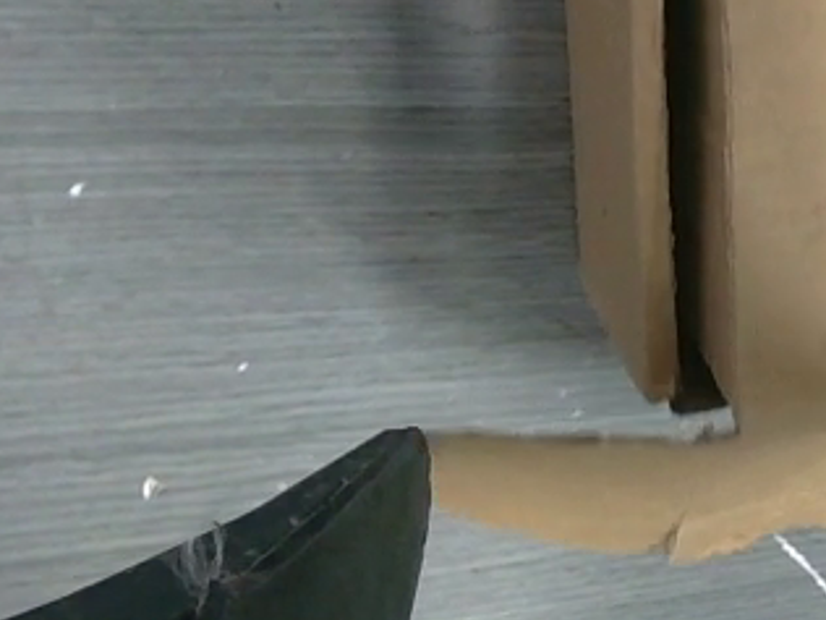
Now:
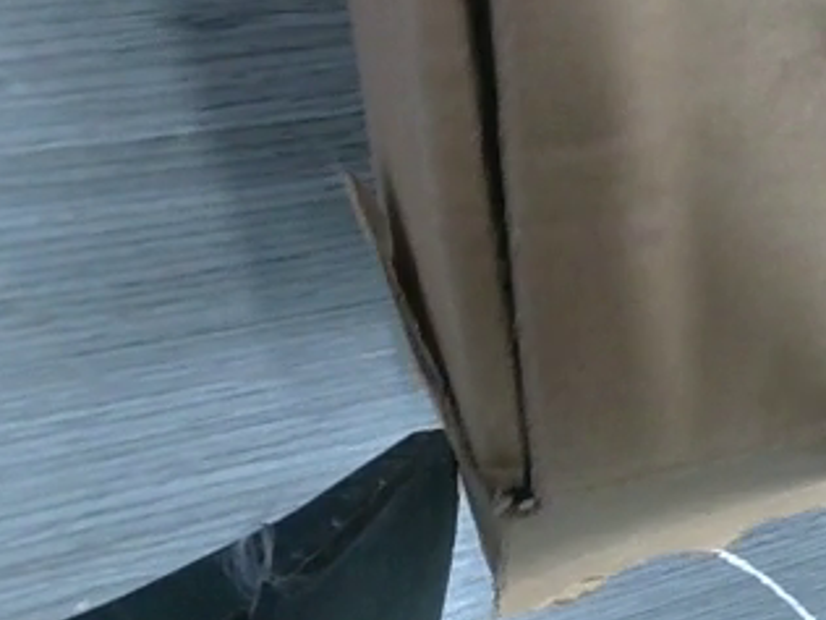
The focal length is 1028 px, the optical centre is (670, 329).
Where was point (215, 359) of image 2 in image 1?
[421, 286]
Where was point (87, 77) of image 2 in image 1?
[384, 57]
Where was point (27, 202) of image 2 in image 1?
[325, 142]
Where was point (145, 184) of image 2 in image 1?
[403, 140]
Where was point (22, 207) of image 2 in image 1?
[321, 145]
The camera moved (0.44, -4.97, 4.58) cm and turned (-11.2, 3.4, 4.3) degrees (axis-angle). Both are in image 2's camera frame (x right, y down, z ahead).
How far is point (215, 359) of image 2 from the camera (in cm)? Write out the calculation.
Match in image 1: (421, 286)
Lens distortion: small
With the camera's turn undone = (421, 286) rotated by (11.2, -3.4, -4.3) degrees = (337, 100)
Parallax in y = 100 - 359 = -259 px
Pixels from centre = 100 - 329 = -229 px
Depth = (focal length × move down - pixels from centre × move ahead) / parallax = (1028 × (-4.97) - (-229) × 4.58) / (-259) = (-5109.16 - (-1048.82)) / (-259) = -4060.34 / (-259) = 15.7 cm
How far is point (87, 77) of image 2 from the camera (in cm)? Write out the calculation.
Match in image 1: (384, 57)
Lens distortion: small
With the camera's turn undone = (384, 57) rotated by (11.2, -3.4, -4.3) degrees = (263, -153)
Parallax in y = -153 - 77 = -230 px
Pixels from centre = -153 - 329 = -482 px
Depth = (focal length × move down - pixels from centre × move ahead) / parallax = (1028 × (-4.97) - (-482) × 4.58) / (-230) = (-5109.16 - (-2207.56)) / (-230) = -2901.6 / (-230) = 12.6 cm
